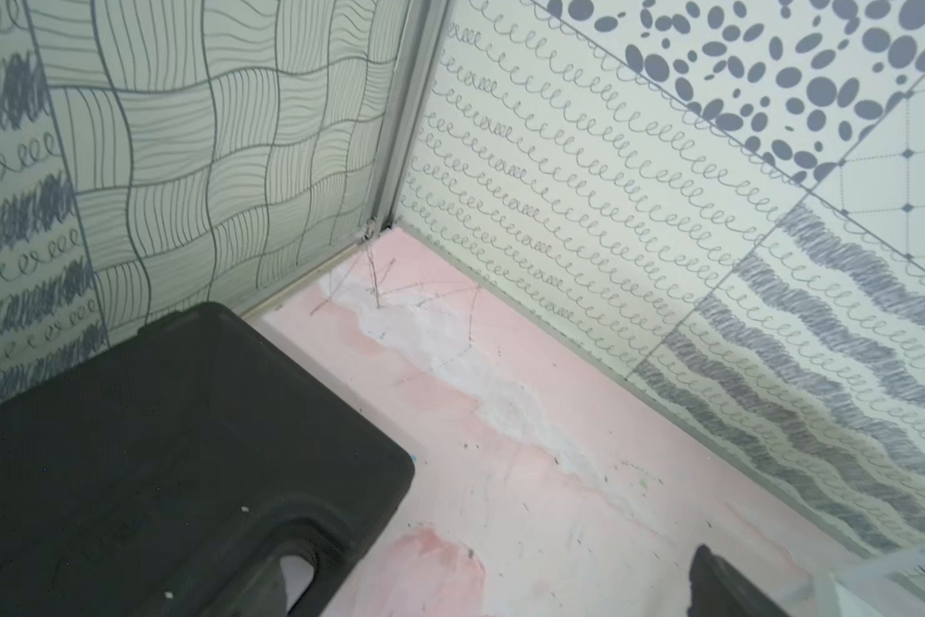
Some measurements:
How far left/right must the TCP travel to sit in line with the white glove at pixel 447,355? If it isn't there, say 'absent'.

absent

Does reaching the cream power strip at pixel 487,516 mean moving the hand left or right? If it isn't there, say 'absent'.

absent

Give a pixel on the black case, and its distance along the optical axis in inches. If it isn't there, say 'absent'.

127,466, 8.2 in

